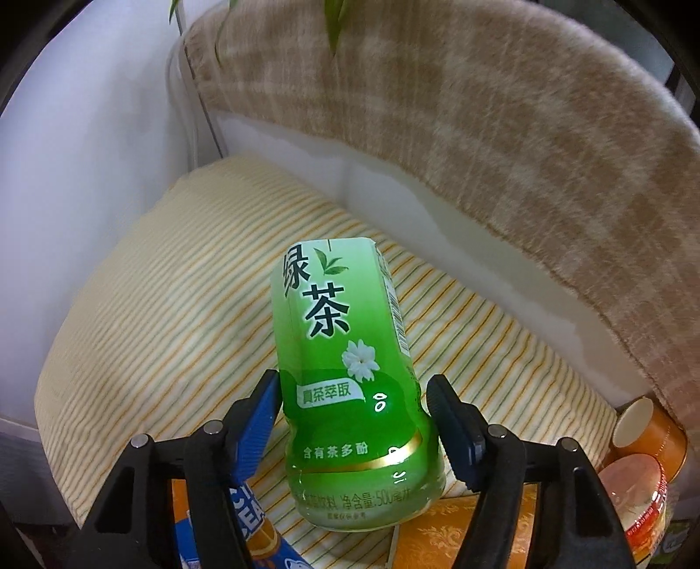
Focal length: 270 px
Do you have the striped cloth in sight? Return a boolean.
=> True
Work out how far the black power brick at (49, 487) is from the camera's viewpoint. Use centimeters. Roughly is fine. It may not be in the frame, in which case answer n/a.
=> n/a
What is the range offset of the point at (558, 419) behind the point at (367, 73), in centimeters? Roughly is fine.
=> The distance from the camera to the point at (558, 419) minus the distance to the point at (367, 73) comes out to 4 centimetres.
